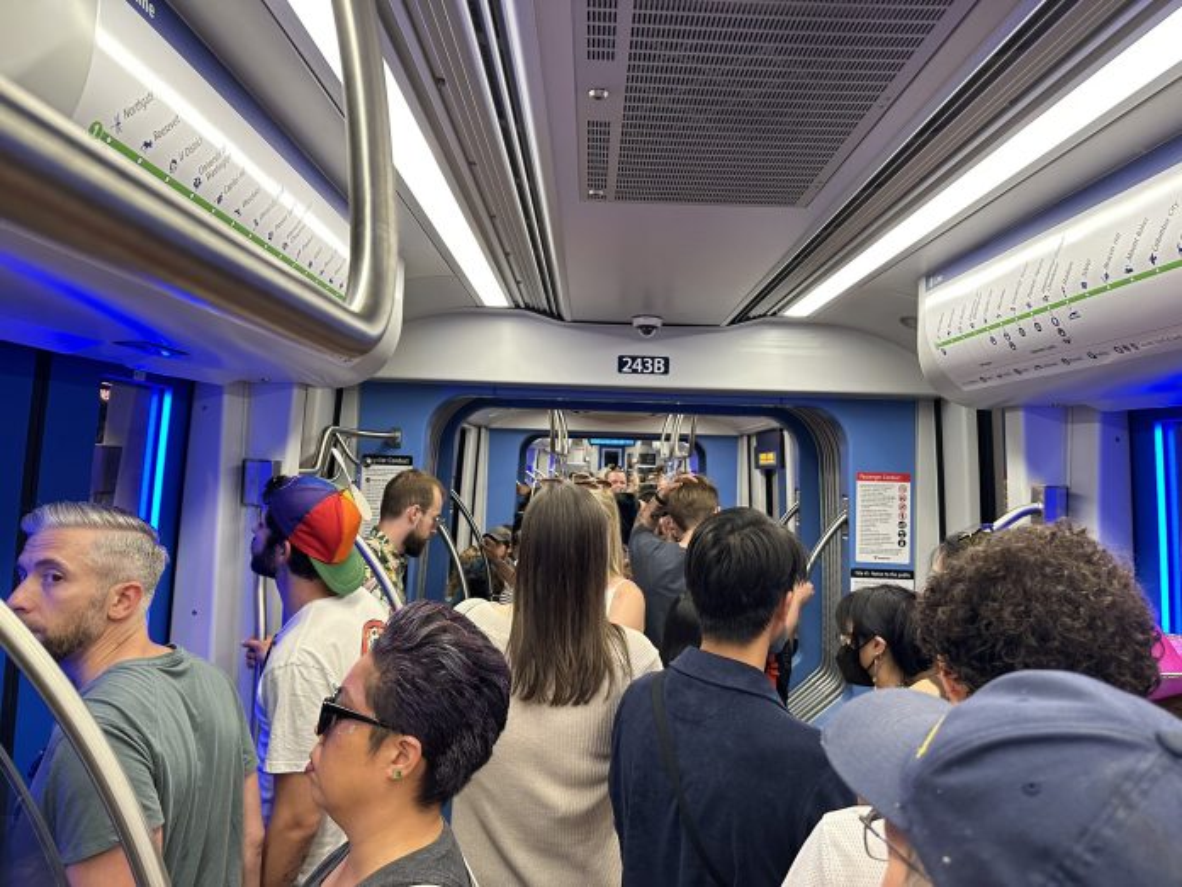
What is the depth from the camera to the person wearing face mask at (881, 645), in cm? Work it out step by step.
Edges: (887, 584), (887, 687)
Real size across the line of sight ≈ 27.4 cm
Size in the image = 687 - 584 = 103 px
Focal length ≈ 750 px
Distance = focal length * real size / size in the image = 750 * 27.4 / 103 = 199.5 cm
